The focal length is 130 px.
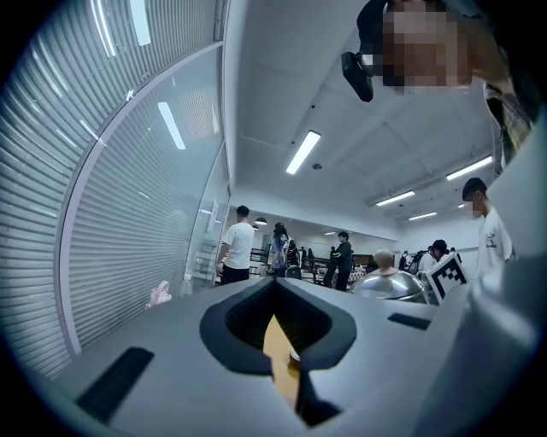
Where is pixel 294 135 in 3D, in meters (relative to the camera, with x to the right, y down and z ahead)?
(0.467, -1.856, 2.618)

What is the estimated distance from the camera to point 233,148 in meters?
2.063

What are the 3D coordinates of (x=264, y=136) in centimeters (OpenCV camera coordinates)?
(-21.9, -191.1, 274.4)

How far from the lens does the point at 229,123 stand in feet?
4.467

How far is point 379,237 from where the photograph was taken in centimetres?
465.4

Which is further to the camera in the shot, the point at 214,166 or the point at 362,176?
the point at 362,176

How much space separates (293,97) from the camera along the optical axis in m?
1.781

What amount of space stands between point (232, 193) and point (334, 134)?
2.955 meters

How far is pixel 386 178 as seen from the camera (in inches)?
128.25

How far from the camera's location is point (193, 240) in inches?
47.31

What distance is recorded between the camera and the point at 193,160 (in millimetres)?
845

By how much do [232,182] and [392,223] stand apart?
7.445 m

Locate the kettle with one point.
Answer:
(389, 287)

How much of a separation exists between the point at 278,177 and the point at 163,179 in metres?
3.601

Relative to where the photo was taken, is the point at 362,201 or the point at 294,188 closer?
the point at 294,188

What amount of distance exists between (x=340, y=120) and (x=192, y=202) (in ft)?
9.686

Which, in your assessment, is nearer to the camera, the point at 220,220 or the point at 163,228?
the point at 163,228

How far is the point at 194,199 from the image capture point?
1.056m
